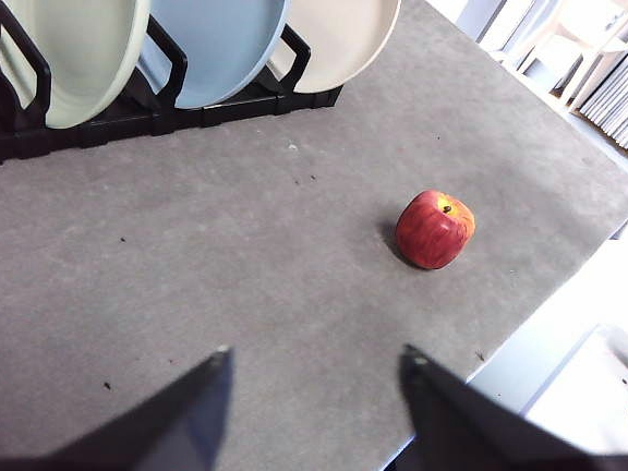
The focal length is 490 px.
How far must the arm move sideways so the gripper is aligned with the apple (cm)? right 11.2
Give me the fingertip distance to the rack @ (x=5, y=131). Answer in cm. 37.7
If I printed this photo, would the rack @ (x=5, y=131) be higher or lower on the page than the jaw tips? Higher
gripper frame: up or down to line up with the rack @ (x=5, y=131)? up
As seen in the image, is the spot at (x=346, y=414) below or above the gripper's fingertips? Below
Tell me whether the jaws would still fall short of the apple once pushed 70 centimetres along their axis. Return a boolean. False
